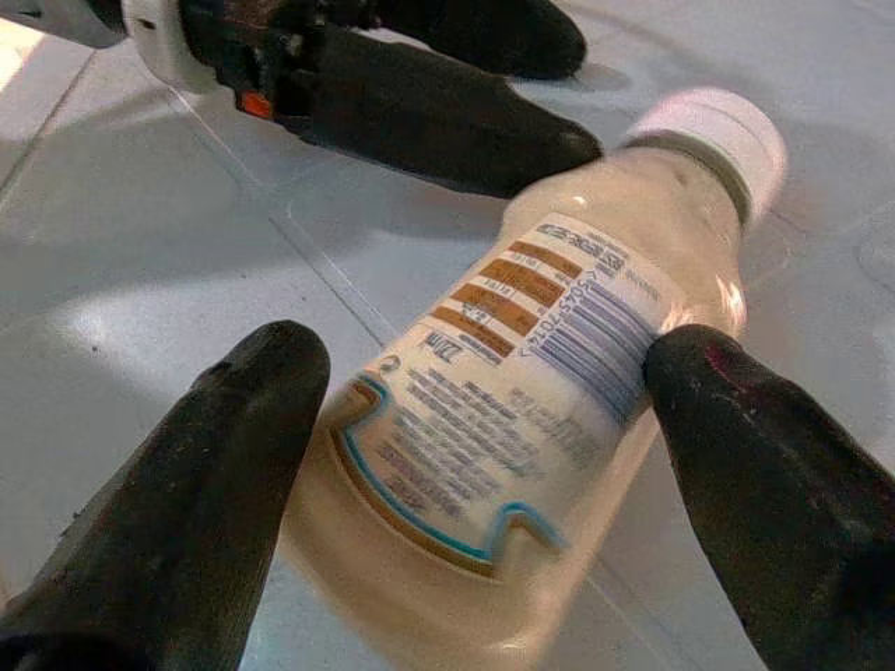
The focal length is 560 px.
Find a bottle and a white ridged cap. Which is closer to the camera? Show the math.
Bottle: pixel (467, 471), depth ≈ 9.3 cm
White ridged cap: pixel (713, 118), depth ≈ 14.0 cm
Comparison: 9.3 < 14.0
Answer: bottle
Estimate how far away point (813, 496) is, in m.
0.060
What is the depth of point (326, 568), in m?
0.091
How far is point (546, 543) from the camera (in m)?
0.086
